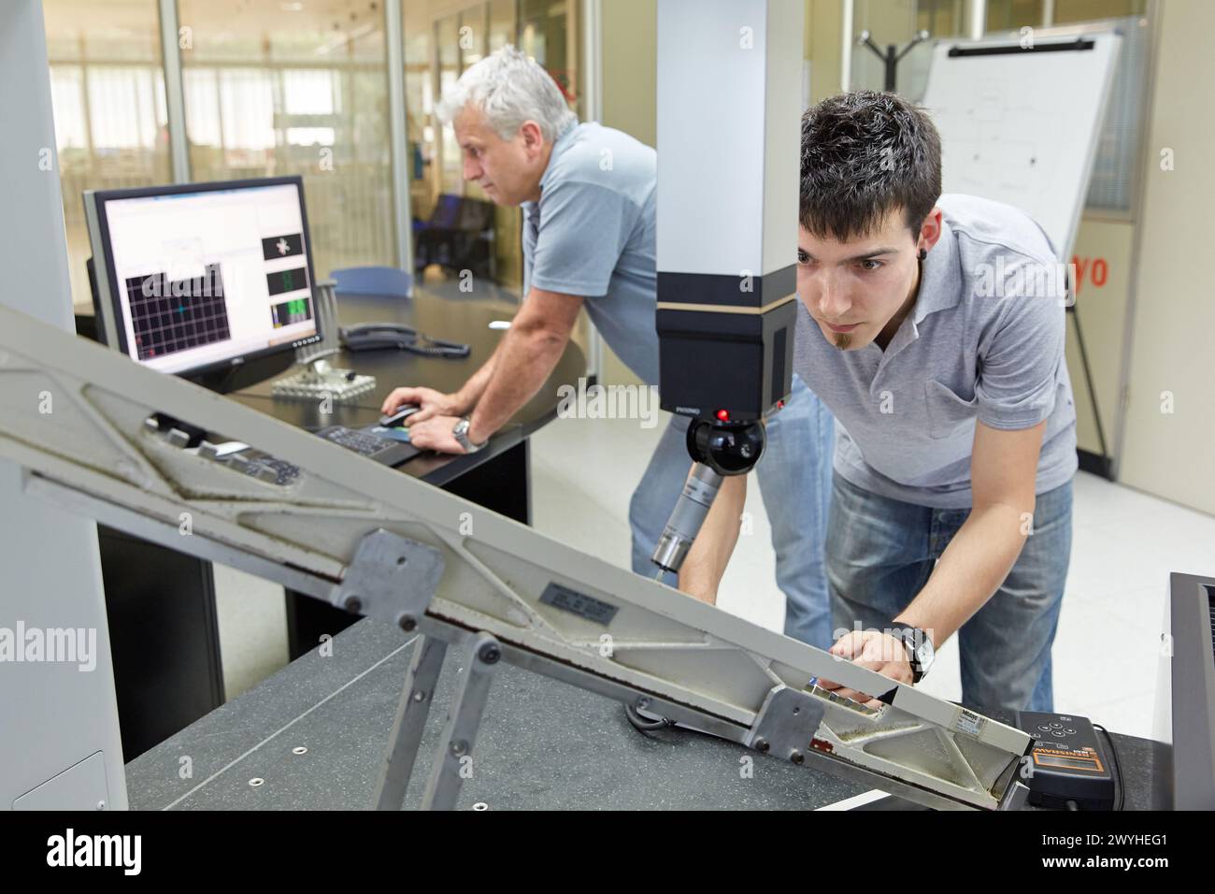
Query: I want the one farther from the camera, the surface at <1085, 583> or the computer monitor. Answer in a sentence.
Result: It's the surface at <1085, 583>.
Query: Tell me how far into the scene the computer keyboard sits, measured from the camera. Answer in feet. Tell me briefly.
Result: Roughly 9.4ft.
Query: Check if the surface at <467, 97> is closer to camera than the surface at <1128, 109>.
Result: Yes
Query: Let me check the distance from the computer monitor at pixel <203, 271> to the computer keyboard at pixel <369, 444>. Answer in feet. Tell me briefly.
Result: Around 1.5ft.
